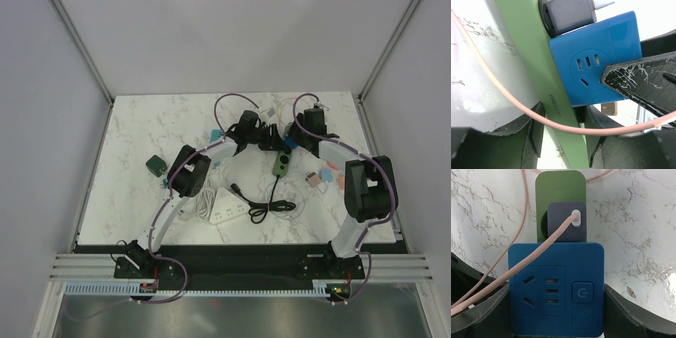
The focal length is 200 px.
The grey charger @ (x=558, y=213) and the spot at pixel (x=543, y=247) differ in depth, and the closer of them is the spot at pixel (x=543, y=247).
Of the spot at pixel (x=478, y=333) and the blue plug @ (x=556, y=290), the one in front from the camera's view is the spot at pixel (x=478, y=333).
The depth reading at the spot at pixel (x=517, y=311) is 12.3 cm.
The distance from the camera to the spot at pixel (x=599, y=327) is 12.0 cm.
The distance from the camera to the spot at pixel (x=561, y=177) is 18.0 cm.
